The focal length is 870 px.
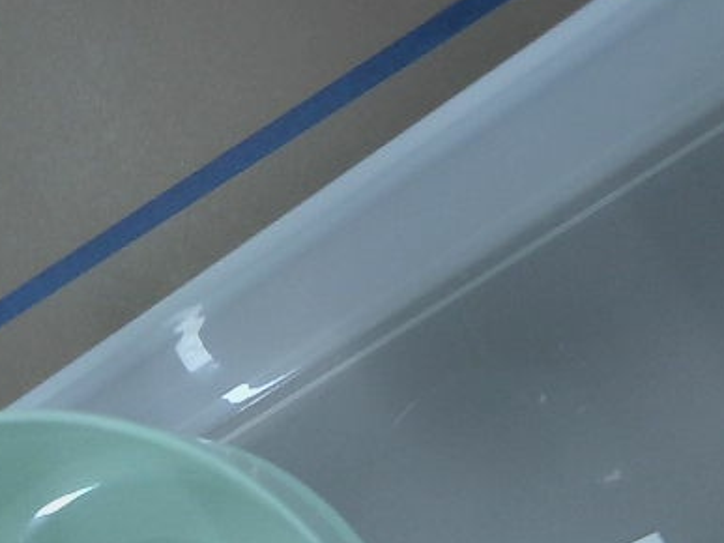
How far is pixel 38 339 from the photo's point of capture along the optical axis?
33.2 cm

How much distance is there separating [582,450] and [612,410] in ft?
0.048

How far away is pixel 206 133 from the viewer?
31.4 cm

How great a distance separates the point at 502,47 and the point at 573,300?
0.275 feet

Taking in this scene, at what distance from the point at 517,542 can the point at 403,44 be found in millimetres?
162

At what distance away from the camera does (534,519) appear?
0.856ft

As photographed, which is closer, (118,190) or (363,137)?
(363,137)

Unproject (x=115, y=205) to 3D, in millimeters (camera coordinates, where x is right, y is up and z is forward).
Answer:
(-92, 25, 325)

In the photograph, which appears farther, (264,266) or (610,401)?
(610,401)

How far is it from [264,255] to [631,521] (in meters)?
0.131

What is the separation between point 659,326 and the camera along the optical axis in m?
0.253

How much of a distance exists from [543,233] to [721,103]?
62 millimetres

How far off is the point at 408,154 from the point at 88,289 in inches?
6.33

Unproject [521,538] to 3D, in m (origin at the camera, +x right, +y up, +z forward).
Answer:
(0.048, -0.080, 0.262)

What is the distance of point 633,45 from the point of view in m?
0.218

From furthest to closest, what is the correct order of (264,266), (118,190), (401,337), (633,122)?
(118,190), (401,337), (633,122), (264,266)

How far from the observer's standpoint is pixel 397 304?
0.281 meters

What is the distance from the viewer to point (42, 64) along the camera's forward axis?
344 millimetres

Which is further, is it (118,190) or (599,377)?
(118,190)

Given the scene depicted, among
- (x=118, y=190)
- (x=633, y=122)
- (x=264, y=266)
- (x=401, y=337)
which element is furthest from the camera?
(x=118, y=190)

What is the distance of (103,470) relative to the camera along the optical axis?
0.623ft

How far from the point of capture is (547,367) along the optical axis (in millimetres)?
263

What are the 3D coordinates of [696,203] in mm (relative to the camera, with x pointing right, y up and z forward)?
(97, 20, 252)
